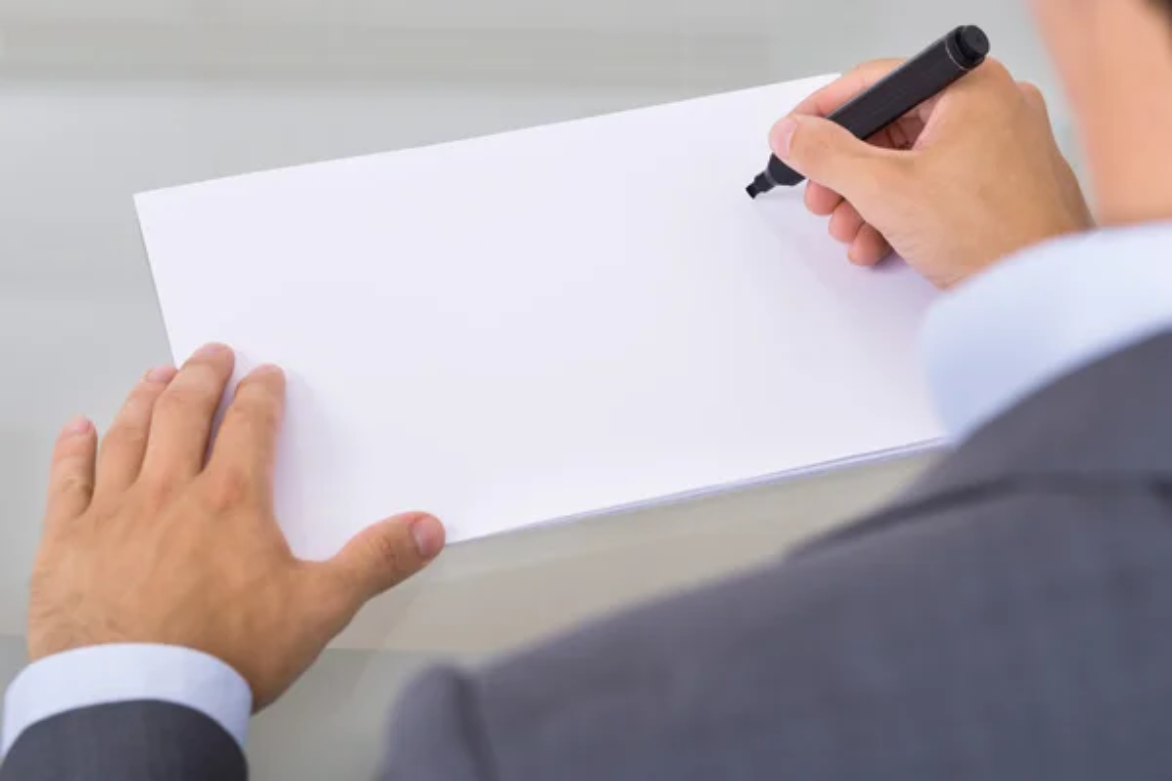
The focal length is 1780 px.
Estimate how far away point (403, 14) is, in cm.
78.2
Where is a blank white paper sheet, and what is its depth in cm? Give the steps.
Pixel: (542, 323)
Edge pixels: (167, 317), (917, 328)
Span in the image = sqrt((917 - 167)**2 + (328 - 317)**2) = 750 px
Real span ~ 29.8 cm
Distance = focal length * real span / span in the image = 1780 * 29.8 / 750 = 70.7 cm
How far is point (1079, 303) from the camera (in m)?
0.511
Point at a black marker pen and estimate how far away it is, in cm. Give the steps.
Pixel: (893, 96)
Edge pixels: (749, 194), (987, 36)
Span in the image = sqrt((987 - 749)**2 + (194 - 36)**2) = 286 px
Real span ~ 11.4 cm
Distance = focal length * real span / span in the image = 1780 * 11.4 / 286 = 71.0 cm
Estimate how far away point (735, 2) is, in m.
0.803
